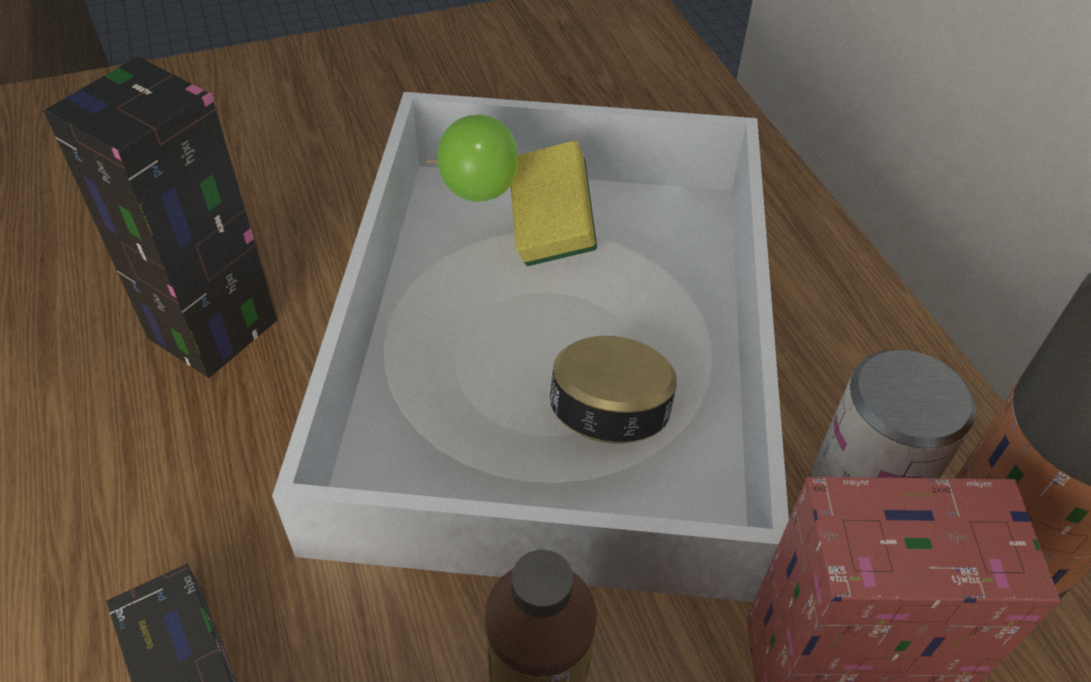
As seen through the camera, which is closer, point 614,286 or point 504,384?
point 504,384

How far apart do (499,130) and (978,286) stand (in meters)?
0.510

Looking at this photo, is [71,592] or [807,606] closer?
[807,606]

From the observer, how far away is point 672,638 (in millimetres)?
583

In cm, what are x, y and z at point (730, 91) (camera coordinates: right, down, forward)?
(18.4, -24.9, 95.2)

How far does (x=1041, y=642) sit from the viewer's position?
1.923ft

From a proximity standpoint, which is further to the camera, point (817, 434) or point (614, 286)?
point (614, 286)

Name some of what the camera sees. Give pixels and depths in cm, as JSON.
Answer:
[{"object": "box", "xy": [899, 582], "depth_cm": 42.9}]

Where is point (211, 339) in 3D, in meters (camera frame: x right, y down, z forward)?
(-0.240, -0.001, 0.687)

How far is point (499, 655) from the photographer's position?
0.490 meters

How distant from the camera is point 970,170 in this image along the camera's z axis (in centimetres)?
90.0

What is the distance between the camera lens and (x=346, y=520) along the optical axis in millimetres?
570

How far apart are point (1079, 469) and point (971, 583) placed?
97 millimetres

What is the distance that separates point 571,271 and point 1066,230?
42.5 cm

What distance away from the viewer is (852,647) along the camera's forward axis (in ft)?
1.524

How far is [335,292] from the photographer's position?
2.504ft

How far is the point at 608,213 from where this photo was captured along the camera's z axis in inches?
32.54

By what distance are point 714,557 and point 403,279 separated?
0.348 metres
